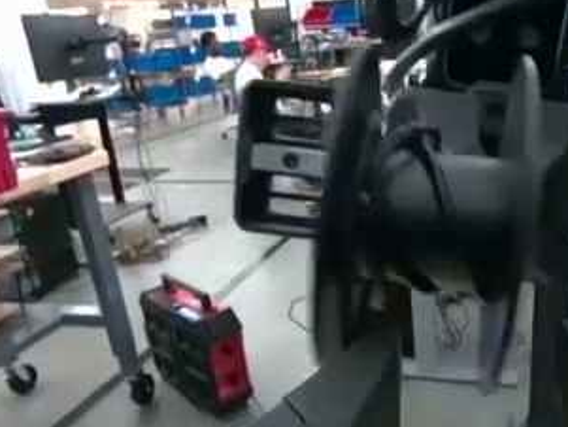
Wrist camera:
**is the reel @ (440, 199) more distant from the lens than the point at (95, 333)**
No.

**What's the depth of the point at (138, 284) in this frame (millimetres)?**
3590

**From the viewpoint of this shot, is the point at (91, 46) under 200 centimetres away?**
No.

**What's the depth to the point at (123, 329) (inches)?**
92.4

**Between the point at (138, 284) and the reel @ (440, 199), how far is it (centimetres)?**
357.9

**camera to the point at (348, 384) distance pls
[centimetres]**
7.7

